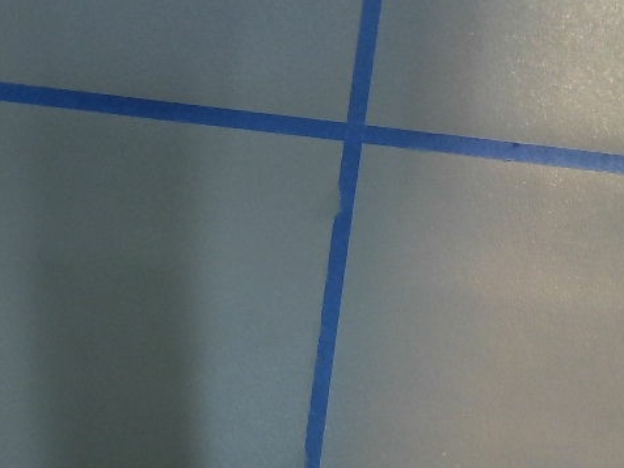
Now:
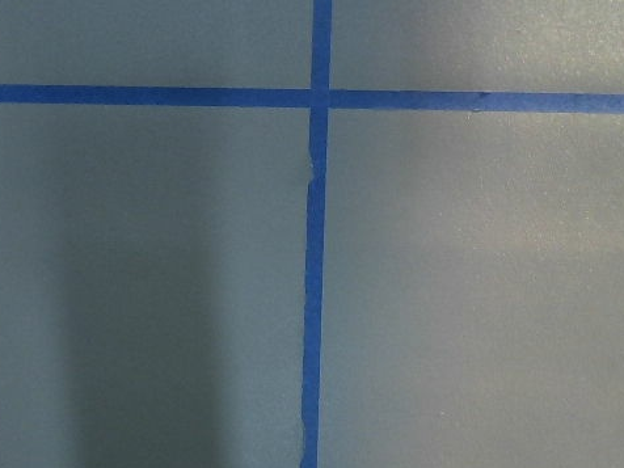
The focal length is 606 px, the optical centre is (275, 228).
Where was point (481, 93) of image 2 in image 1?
[514, 144]
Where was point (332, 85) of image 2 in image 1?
[368, 121]
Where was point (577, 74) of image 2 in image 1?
[608, 134]
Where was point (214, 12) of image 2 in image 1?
[257, 35]
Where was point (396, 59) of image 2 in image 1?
[434, 102]
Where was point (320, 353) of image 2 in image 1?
[330, 385]
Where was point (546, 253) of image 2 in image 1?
[559, 306]
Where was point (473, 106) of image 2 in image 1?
[505, 156]
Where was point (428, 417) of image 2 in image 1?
[429, 456]
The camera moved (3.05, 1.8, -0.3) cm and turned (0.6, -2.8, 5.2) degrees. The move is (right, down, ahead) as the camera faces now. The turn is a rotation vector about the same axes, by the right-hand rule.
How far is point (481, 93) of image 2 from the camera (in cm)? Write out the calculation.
In image 1: (514, 144)
Lens distortion: small
Corrected for the turn = (514, 144) rotated by (-0.6, 2.8, -5.2) degrees = (540, 126)
Parallax in x = 540 - 481 = 59 px
Pixels from centre = 540 - 275 = 265 px
Depth = (focal length × move right - pixels from centre × move ahead) / parallax = (606 × 3.05 - 265 × (-0.3)) / 59 = (1848.3 - (-79.5)) / 59 = 1927.8 / 59 = 32.7 cm
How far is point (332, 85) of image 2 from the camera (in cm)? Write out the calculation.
In image 1: (368, 121)
Lens distortion: small
Corrected for the turn = (368, 121) rotated by (-0.6, 2.8, -5.2) degrees = (388, 117)
Parallax in x = 388 - 332 = 56 px
Pixels from centre = 388 - 275 = 113 px
Depth = (focal length × move right - pixels from centre × move ahead) / parallax = (606 × 3.05 - 113 × (-0.3)) / 56 = (1848.3 - (-33.9)) / 56 = 1882.2 / 56 = 33.6 cm
